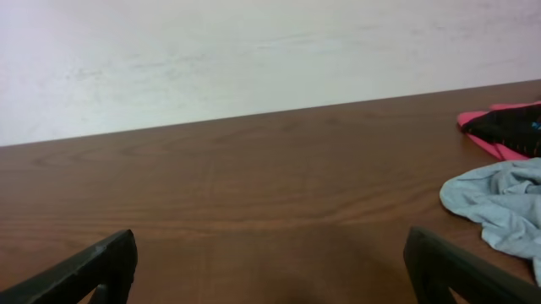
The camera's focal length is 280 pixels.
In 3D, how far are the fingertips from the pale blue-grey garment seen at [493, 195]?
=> 298 millimeters
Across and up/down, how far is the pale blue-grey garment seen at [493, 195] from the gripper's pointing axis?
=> right 232 millimeters, then down 87 millimeters
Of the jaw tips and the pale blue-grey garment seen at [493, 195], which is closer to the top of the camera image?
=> the pale blue-grey garment seen at [493, 195]
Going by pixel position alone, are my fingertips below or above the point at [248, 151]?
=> below
